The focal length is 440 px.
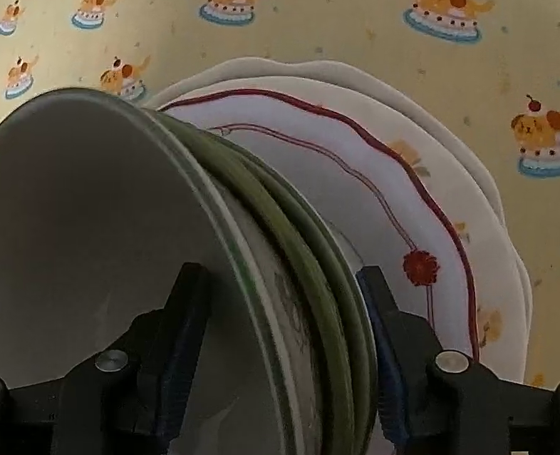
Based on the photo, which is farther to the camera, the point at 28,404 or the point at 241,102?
the point at 241,102

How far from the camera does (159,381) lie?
3.02 inches

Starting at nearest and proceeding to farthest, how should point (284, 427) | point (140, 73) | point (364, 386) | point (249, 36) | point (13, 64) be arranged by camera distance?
point (284, 427)
point (364, 386)
point (249, 36)
point (140, 73)
point (13, 64)

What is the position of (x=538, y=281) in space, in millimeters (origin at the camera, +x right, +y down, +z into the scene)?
(107, 25, 159)

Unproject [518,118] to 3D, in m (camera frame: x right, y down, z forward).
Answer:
(0.103, -0.044, 0.164)

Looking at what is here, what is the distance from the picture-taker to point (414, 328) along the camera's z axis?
9.3 cm

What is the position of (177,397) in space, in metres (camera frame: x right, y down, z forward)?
(-0.020, 0.034, 0.081)

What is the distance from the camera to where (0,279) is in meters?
0.122

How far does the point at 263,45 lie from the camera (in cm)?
20.8

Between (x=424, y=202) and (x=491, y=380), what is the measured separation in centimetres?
6.6

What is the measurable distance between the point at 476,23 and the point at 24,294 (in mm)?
214

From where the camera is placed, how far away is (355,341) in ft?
0.300

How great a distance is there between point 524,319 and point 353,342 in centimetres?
7.4

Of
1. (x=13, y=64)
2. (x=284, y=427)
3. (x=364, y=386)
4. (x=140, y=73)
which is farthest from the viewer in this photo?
(x=13, y=64)

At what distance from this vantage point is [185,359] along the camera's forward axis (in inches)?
3.43

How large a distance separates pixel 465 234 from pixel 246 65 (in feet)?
0.362

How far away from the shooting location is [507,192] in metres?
0.165

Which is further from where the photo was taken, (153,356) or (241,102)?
(241,102)

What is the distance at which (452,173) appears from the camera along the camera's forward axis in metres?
0.133

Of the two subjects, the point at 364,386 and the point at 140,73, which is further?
the point at 140,73

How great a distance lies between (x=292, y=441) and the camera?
0.067 m

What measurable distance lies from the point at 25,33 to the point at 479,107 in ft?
1.083
